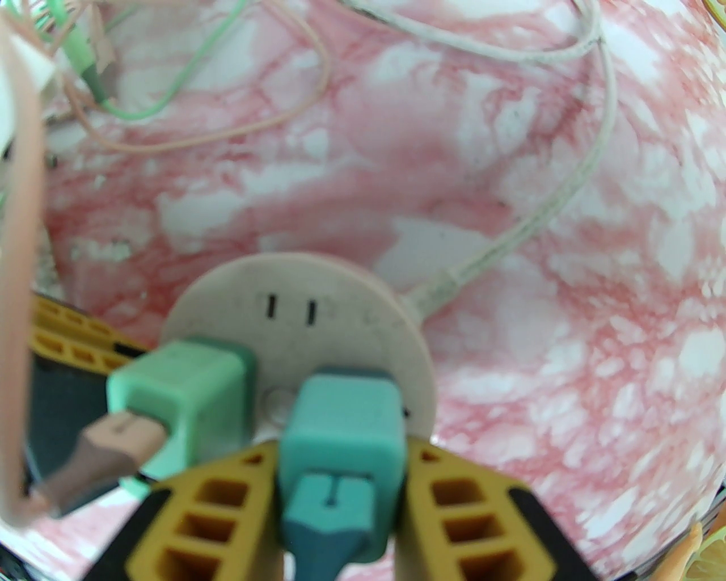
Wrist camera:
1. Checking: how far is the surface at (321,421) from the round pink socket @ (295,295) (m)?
0.047 meters
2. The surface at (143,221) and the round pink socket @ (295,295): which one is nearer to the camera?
the round pink socket @ (295,295)
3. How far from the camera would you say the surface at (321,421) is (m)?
0.074 meters
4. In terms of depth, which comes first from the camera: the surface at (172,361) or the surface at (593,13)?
the surface at (172,361)
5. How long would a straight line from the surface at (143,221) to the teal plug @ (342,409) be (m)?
0.123 meters
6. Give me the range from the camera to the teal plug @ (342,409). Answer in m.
0.080 meters
